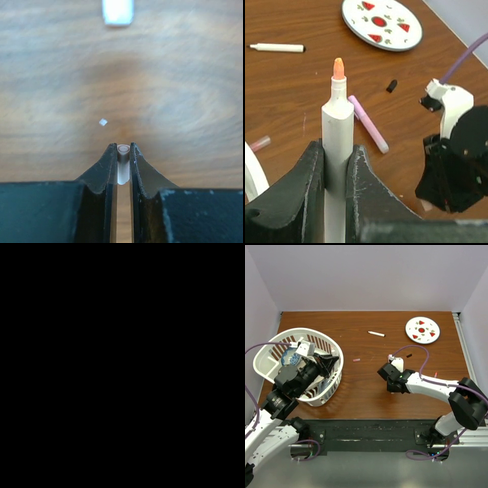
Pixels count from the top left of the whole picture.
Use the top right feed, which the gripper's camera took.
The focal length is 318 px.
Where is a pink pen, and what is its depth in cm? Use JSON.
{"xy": [368, 122], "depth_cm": 54.6}
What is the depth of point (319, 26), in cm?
69.3
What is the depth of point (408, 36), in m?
0.764
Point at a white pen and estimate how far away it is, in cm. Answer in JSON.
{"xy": [337, 124], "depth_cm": 12.2}
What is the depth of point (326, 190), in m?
0.139
